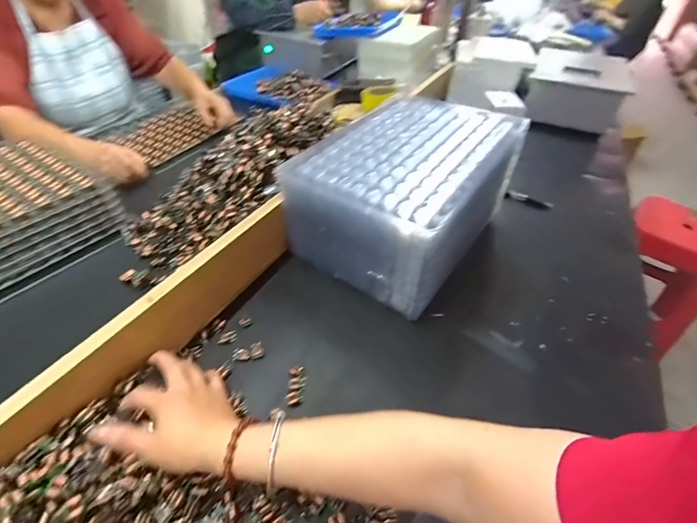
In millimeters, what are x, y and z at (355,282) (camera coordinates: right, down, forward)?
(11, 31, 530)

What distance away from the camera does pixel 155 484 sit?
32.3cm

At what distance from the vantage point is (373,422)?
0.289 meters

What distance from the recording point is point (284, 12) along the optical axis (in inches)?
50.64

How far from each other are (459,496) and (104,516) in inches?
11.35

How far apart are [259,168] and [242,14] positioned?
99.3 cm

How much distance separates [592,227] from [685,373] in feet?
3.278

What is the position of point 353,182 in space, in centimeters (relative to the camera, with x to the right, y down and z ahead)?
(0.7, -10.7, 48.2)

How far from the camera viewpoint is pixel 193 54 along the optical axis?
83.95 inches

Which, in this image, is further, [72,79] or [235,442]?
[72,79]

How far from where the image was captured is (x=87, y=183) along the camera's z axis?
1.835ft

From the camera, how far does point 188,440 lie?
315 millimetres

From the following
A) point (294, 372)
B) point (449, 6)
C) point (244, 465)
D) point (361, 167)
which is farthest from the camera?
point (449, 6)

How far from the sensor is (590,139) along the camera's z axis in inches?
38.79

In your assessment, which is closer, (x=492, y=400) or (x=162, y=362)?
(x=162, y=362)

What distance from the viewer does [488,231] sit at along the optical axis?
644mm

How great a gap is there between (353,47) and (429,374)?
119.5 centimetres

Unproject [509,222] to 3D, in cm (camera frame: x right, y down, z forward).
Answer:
(35.1, -8.4, 77.2)

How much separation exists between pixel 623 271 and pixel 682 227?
2.329 feet

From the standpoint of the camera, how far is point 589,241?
0.710 meters

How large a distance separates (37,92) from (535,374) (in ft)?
3.725

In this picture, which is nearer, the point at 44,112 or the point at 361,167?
the point at 361,167

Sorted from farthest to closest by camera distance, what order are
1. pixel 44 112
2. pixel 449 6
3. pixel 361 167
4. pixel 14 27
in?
1. pixel 449 6
2. pixel 44 112
3. pixel 14 27
4. pixel 361 167
